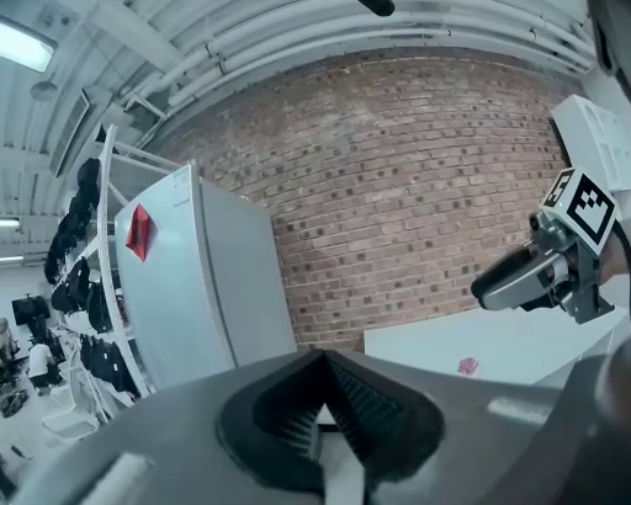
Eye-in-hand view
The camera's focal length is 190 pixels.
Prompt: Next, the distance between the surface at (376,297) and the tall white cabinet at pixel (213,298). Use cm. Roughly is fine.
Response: 76

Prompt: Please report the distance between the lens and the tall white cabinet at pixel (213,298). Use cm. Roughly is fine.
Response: 47

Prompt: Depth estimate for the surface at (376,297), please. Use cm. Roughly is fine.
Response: 93

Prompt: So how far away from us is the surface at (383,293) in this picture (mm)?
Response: 919

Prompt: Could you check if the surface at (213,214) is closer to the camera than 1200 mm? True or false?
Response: true

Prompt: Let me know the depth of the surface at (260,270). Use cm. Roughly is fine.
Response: 77

